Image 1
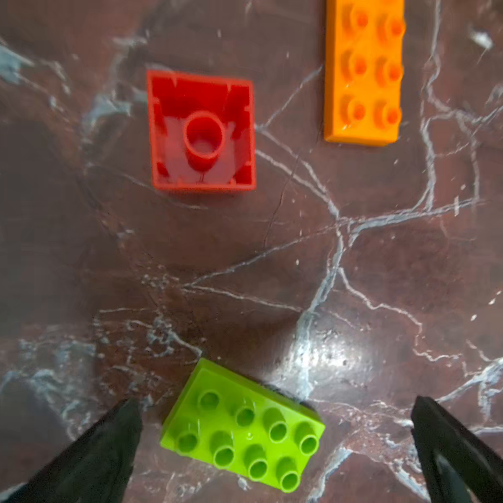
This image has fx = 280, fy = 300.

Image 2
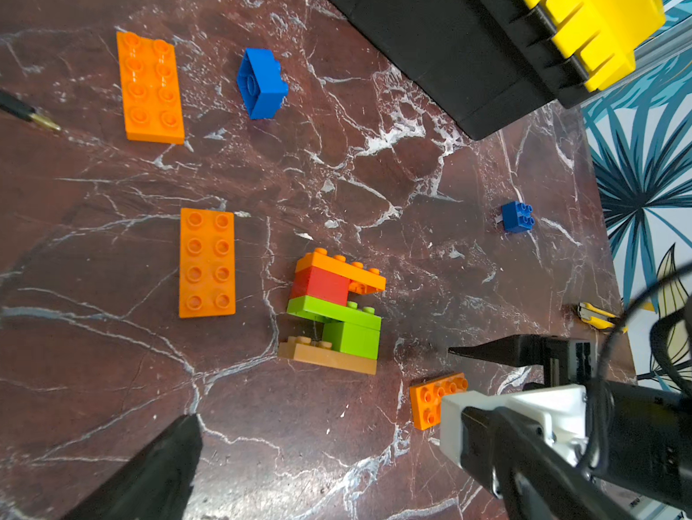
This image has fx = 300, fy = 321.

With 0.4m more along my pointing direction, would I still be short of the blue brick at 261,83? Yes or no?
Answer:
No
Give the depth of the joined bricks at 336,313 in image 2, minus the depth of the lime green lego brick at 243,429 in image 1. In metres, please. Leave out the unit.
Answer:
0.095
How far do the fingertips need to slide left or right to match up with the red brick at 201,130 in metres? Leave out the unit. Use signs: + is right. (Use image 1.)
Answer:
-0.025
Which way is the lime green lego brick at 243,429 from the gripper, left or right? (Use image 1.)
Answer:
left
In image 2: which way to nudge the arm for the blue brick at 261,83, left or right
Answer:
left
